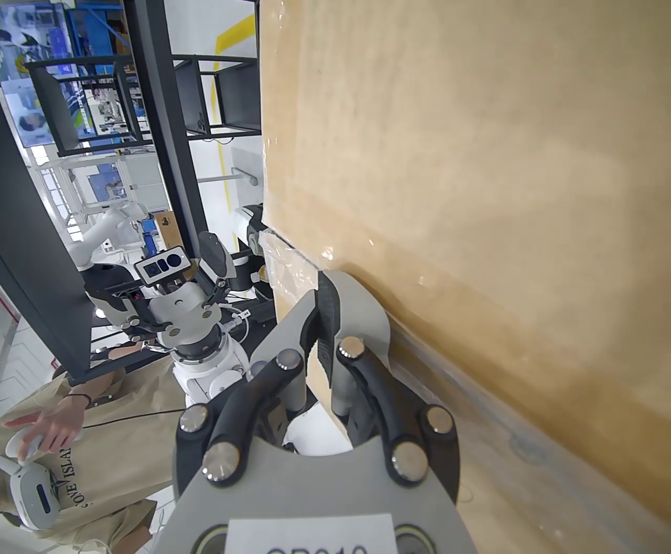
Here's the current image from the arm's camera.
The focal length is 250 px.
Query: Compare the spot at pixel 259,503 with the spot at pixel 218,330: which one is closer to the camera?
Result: spot at pixel 259,503
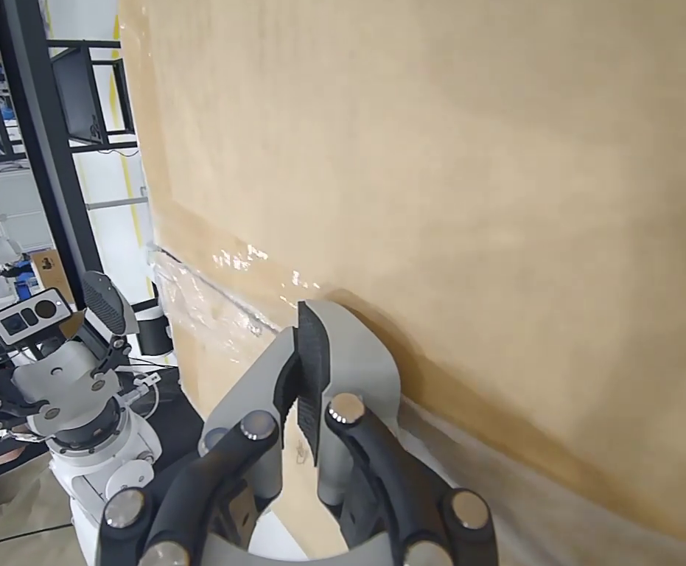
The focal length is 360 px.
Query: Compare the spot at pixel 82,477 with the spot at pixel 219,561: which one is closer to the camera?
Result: spot at pixel 219,561
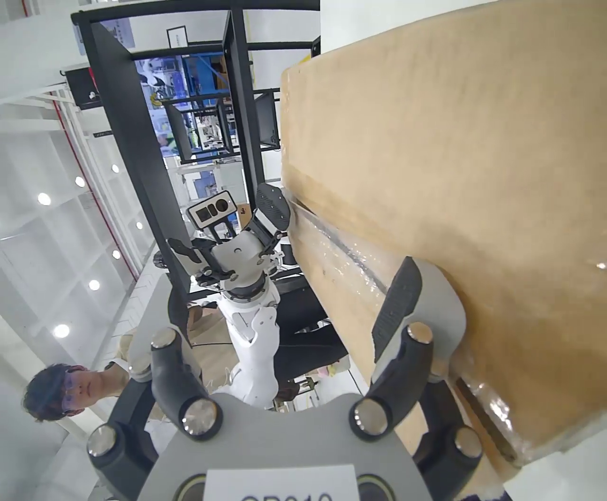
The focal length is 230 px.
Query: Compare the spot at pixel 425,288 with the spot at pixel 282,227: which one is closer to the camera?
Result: spot at pixel 425,288
